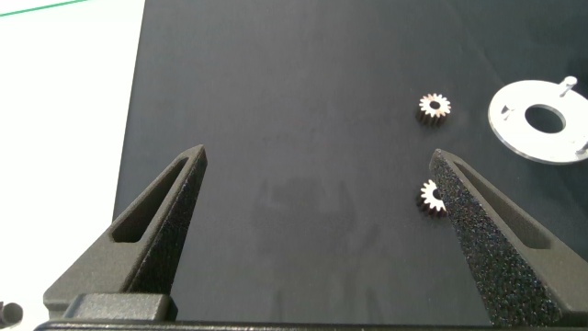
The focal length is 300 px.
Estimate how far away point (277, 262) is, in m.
0.361
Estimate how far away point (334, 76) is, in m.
0.491
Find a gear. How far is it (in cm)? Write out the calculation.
Location: (429, 201)
Endpoints: (423, 187), (435, 215)
Size in pixels = √((435 - 423)² + (215 - 187)²) = 30 px
Actual size ≈ 3.7 cm
Distance = focal length · actual size / size in pixels = 300 · 3.7 / 30 = 37.0 cm
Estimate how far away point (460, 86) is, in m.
0.458
